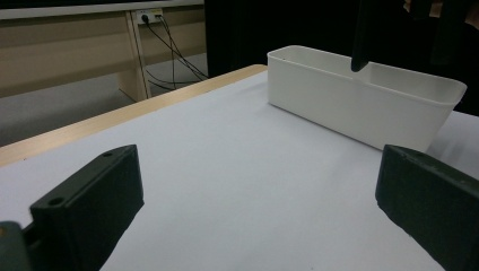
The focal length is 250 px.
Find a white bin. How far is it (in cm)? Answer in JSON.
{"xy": [363, 102], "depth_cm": 33.9}
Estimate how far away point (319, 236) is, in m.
0.244
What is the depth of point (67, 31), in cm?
130.6
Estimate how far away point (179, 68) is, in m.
2.457
